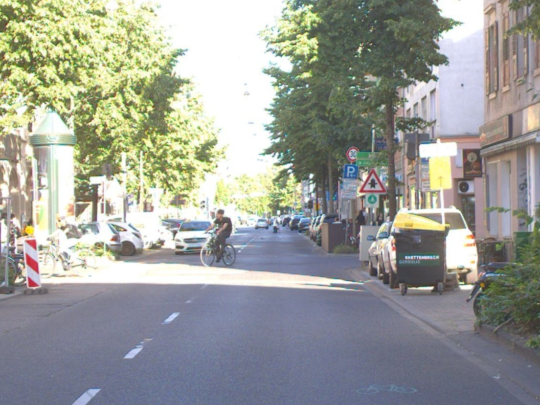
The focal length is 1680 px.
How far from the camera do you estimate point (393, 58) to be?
147ft

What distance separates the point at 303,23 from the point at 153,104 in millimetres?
14713

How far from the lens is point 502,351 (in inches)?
746

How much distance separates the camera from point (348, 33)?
147 feet

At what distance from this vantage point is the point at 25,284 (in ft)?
120

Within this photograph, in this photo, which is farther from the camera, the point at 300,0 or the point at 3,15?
the point at 300,0

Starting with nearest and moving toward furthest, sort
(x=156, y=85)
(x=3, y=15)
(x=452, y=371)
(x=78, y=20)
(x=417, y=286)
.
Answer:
1. (x=452, y=371)
2. (x=417, y=286)
3. (x=3, y=15)
4. (x=78, y=20)
5. (x=156, y=85)

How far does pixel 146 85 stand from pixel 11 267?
81.4 ft

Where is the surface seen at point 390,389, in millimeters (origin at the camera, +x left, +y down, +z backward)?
(-1072, 1650, -14855)

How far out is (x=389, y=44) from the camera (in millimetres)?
45363

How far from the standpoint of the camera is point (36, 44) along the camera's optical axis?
3585 centimetres

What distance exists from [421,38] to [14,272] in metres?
13.0

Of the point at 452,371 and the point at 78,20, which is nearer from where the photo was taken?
the point at 452,371

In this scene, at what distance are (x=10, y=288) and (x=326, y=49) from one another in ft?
40.8

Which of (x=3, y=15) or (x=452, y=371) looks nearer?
(x=452, y=371)

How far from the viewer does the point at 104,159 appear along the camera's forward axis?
71386 millimetres

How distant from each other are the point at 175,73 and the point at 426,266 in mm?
31050

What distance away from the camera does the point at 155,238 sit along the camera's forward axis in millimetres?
70063

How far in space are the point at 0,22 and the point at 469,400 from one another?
74.8 ft

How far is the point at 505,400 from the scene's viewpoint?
14.1 metres

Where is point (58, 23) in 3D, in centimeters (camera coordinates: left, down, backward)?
(462, -388, -3673)

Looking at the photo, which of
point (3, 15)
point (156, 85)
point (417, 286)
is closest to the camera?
point (417, 286)

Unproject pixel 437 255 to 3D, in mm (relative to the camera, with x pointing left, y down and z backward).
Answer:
(-3184, 997, -31847)
